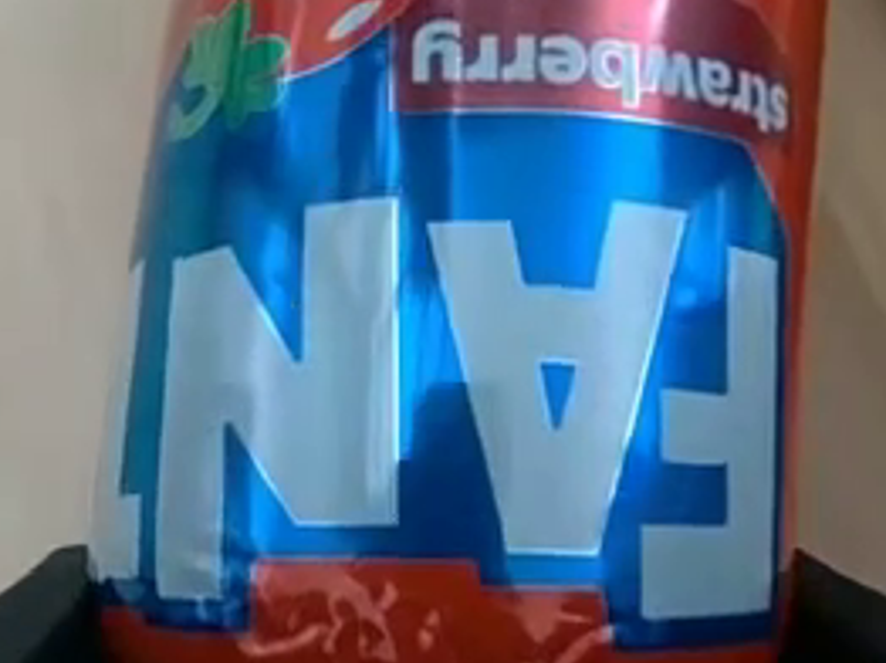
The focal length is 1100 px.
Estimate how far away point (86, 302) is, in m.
0.147
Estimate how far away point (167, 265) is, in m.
0.093
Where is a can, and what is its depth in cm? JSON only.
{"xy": [437, 546], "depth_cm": 7.9}
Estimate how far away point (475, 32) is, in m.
0.083
